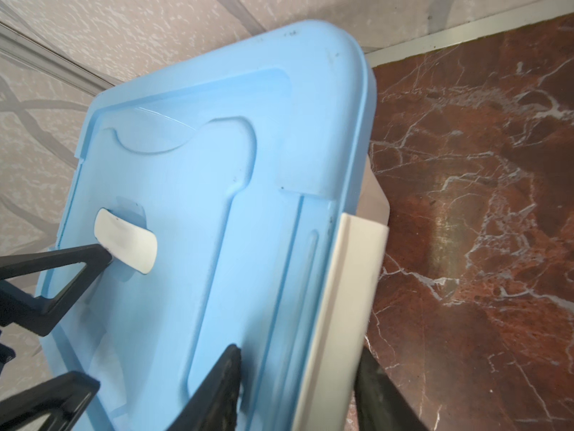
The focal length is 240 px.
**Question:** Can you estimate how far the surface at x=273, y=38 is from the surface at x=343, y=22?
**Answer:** 24.0 centimeters

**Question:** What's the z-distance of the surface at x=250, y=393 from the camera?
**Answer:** 8.3 centimeters

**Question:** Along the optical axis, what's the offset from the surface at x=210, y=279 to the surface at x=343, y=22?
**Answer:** 17.2 centimeters

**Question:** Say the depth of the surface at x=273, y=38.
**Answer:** 10.6 centimeters

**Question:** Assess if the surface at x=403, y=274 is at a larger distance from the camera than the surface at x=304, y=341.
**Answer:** yes

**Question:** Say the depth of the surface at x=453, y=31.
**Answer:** 25.7 centimeters

